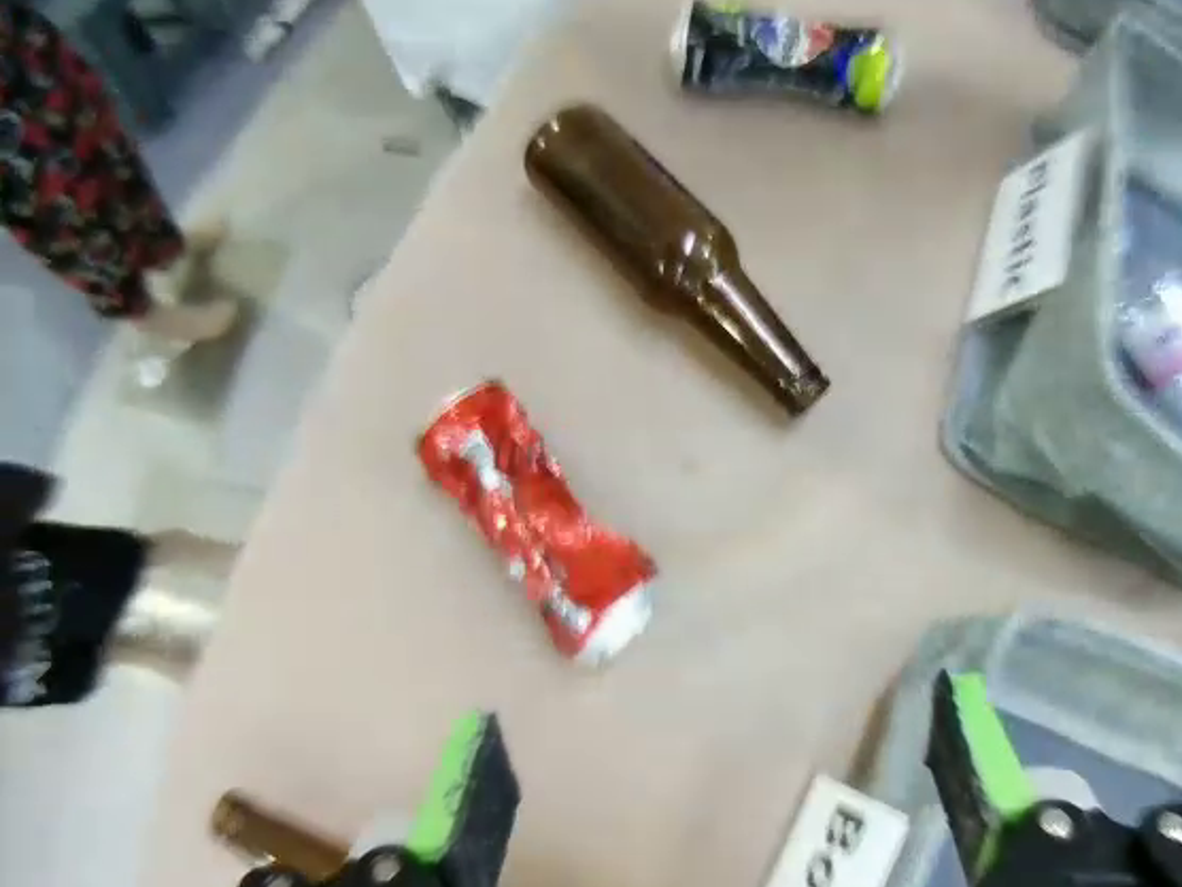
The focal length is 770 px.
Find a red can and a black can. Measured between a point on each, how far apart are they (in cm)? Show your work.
Red can: at (534, 522), depth ≈ 31.8 cm
Black can: at (785, 52), depth ≈ 38.5 cm
Offset in the image plane ≈ 29.2 cm
Depth offset = 38.5 − 31.8 = 6.7 cm
Total distance = √(offset in the image plane² + depth offset²) = √(29.2² + 6.7²) = 30.0 cm
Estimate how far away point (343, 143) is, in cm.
139.1
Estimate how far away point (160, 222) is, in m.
1.065
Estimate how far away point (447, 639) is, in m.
0.342
